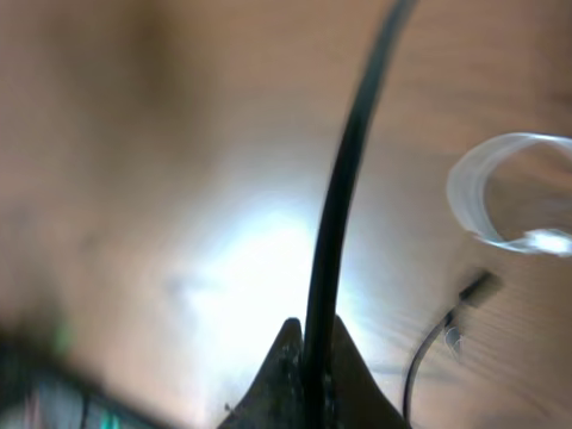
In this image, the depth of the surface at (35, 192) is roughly 43.7 centimeters.
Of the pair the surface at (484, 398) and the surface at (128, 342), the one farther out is the surface at (128, 342).
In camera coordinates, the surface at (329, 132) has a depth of 33.3 centimeters.
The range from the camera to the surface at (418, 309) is 33.8 centimeters.
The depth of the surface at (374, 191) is 33.1 centimeters.
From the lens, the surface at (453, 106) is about 30.2 centimeters away.
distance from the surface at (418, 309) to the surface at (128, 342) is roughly 31.6 centimeters
